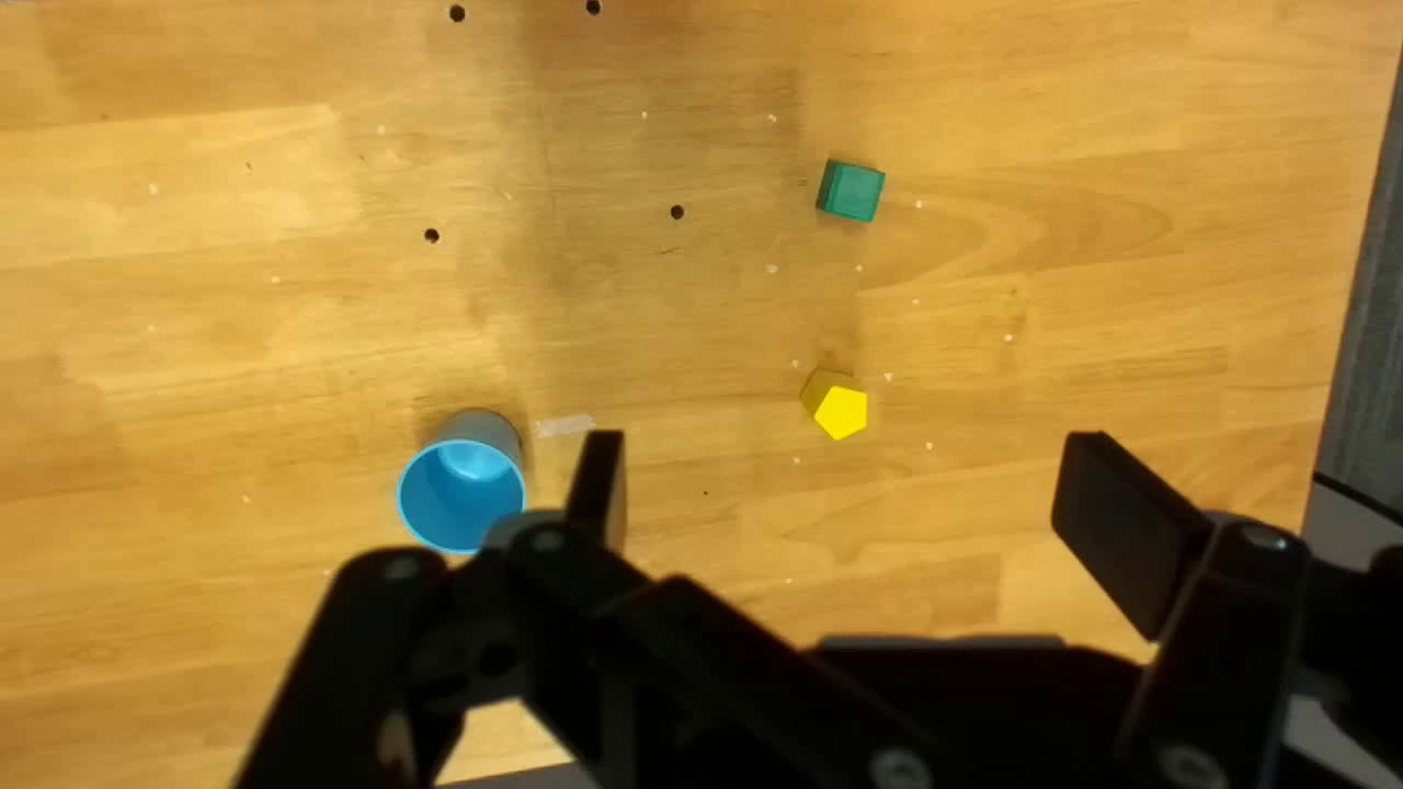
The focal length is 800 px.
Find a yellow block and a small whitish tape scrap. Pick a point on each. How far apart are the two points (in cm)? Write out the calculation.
Yellow block: at (835, 401), depth ≈ 55.9 cm
Small whitish tape scrap: at (557, 429), depth ≈ 57.1 cm
Offset in the image plane ≈ 19.7 cm
Depth offset = 57.1 − 55.9 = 1.2 cm
Distance = √(offset in the image plane² + depth offset²) = √(19.7² + 1.2²) = 19.7 cm
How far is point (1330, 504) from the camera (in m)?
1.259
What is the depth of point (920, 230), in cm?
55.9
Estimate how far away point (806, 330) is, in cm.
57.1
